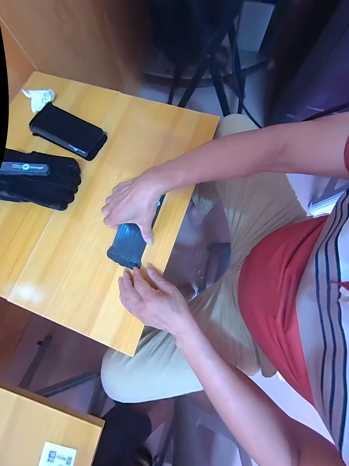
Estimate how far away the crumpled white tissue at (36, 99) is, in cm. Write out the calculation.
Edge pixels: (23, 93), (55, 93)
Physical size ≈ 8.8 cm
Size in the image = 55 − 23 = 32 px
Focal length ≈ 160 px
Depth = focal length × physical size ÷ size in the image = 160 × 8.8 ÷ 32 = 44.0 cm
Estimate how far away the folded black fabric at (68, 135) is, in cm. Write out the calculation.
Edge pixels: (35, 115), (100, 149)
Physical size ≈ 19.2 cm
Size in the image = √((100 − 35)² + (149 − 115)²) = 73 px
Depth = focal length × physical size ÷ size in the image = 160 × 19.2 ÷ 73 = 42.1 cm
